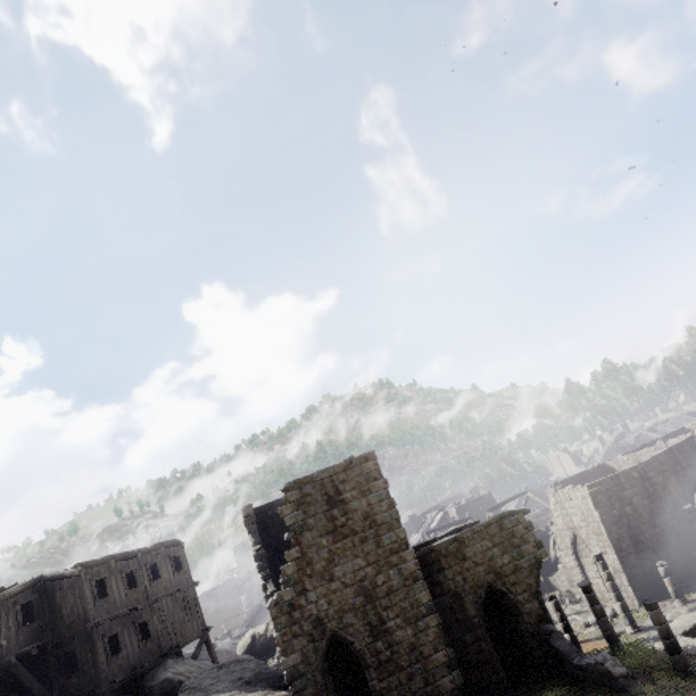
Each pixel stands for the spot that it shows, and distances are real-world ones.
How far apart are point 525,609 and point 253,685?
469 inches

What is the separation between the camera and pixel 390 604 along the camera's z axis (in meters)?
20.2

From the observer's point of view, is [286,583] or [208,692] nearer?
[286,583]

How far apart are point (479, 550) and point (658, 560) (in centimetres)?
1571

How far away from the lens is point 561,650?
20.7 meters

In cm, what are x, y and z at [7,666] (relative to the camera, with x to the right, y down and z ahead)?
(-1512, 1424, 2385)

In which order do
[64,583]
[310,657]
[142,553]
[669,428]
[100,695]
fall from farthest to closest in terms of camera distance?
1. [669,428]
2. [142,553]
3. [64,583]
4. [100,695]
5. [310,657]

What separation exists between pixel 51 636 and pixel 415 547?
18280mm

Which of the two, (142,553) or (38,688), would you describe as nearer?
(38,688)

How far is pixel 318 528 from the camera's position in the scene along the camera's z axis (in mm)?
20894

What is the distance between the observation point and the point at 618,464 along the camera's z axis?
137 ft

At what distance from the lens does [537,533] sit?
46.5 metres

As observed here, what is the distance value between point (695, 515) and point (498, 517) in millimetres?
14308

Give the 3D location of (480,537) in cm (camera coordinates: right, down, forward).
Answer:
(593, 845, 2269)

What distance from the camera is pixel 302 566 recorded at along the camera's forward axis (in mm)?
20296

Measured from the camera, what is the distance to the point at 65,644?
25811 millimetres

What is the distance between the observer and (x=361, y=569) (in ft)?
67.3

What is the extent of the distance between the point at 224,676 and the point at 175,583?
10513 millimetres

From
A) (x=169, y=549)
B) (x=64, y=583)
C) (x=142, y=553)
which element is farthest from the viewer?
(x=169, y=549)

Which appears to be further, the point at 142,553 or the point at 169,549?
the point at 169,549

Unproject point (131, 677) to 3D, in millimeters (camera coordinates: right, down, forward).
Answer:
(-10737, 16495, 26510)

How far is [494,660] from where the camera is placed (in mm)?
20936

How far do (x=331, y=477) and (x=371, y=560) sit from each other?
357 cm
